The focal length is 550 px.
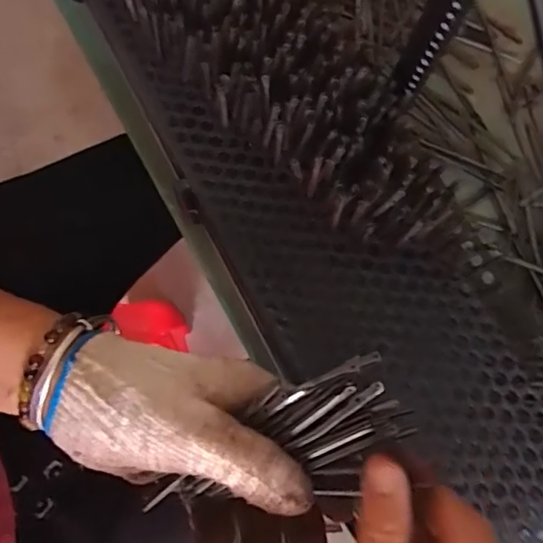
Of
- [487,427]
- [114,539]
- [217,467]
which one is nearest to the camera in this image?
[217,467]

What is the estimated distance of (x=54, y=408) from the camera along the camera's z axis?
0.250 m

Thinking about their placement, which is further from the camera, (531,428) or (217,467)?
(531,428)

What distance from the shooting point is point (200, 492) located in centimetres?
26.3

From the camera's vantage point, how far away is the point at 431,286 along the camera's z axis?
321 mm

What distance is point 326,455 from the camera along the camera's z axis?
0.256 metres

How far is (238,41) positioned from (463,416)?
246 millimetres

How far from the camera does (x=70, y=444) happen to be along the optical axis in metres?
0.257

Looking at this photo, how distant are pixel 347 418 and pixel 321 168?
0.132 metres

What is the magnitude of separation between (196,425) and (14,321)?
0.329ft

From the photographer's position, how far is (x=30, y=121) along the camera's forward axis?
1.135 m

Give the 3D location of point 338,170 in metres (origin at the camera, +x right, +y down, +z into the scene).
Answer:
(0.038, -0.058, 0.304)

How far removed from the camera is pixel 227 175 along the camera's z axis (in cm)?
32.7

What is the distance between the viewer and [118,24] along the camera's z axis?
33.8 cm

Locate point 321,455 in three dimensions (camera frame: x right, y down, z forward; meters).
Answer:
(0.024, 0.083, 0.256)

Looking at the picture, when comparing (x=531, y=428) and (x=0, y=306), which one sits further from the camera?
(x=531, y=428)

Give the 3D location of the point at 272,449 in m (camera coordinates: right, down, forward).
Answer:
(0.001, 0.077, 0.246)

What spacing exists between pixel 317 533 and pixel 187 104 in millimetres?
247

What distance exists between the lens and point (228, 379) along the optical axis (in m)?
0.260

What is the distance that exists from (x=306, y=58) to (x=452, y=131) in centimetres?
16.4

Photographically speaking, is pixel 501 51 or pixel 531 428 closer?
pixel 531 428

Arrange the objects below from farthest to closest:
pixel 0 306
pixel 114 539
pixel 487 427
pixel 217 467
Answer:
pixel 114 539, pixel 487 427, pixel 0 306, pixel 217 467

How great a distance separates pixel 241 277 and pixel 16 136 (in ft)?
3.314
